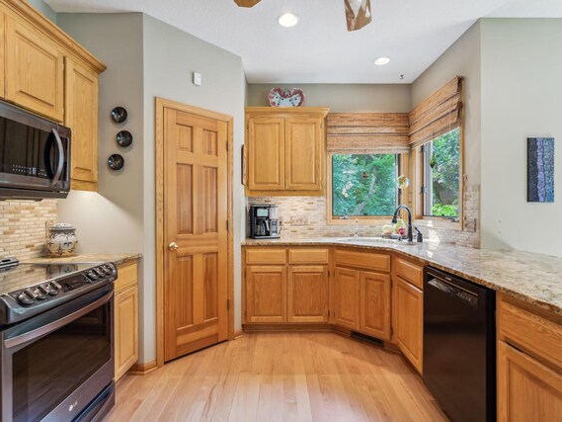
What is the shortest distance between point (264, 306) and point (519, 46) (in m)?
3.07

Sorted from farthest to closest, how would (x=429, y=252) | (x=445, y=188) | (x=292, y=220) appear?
(x=292, y=220) → (x=445, y=188) → (x=429, y=252)

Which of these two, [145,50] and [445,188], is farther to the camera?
[445,188]

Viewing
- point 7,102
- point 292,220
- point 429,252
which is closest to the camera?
point 7,102

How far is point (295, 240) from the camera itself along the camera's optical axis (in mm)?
3222

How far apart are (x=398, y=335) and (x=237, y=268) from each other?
155 cm

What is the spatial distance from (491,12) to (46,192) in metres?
3.22

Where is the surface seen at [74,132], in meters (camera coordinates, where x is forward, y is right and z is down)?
(2.07, -1.38, -0.52)

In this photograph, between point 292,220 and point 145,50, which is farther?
point 292,220

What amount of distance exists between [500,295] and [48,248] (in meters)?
2.70

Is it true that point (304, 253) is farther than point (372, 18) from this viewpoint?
Yes

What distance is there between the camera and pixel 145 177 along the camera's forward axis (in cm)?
238

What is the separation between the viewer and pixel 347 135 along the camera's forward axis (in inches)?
142

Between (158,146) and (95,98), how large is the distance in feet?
1.78

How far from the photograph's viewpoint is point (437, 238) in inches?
116

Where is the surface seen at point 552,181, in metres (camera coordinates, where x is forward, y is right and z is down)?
(2.25, 2.04, -0.22)

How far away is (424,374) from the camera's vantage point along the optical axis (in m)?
2.01

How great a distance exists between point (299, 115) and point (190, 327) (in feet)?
7.80

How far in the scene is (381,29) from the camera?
2.50 meters

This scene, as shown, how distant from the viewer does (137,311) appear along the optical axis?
235 cm

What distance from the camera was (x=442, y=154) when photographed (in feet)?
9.90

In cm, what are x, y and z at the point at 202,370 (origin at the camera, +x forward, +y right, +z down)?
(239, -61, 124)

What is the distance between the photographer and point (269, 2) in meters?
2.20
